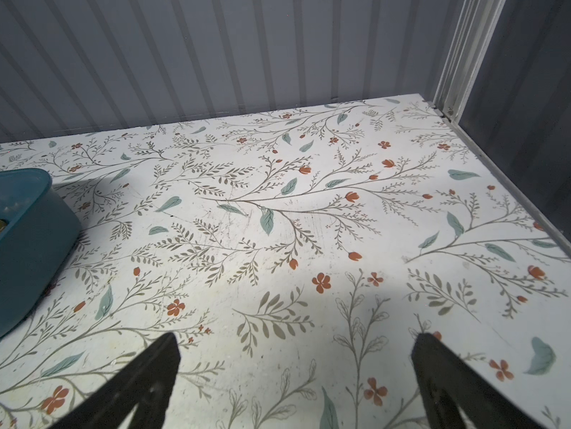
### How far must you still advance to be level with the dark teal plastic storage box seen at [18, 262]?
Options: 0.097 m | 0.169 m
0.097 m

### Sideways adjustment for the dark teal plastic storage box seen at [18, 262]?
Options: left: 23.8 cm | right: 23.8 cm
left: 23.8 cm

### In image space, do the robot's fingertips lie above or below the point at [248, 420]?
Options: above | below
above

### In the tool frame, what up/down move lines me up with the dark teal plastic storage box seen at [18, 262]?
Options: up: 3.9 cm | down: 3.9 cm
down: 3.9 cm

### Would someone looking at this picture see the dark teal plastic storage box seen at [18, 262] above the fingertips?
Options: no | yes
yes

